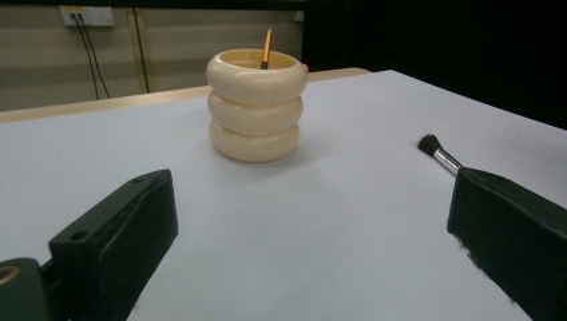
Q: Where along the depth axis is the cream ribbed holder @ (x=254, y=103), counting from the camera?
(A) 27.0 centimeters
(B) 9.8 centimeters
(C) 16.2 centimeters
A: A
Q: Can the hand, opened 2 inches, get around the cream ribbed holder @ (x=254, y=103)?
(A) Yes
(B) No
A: B
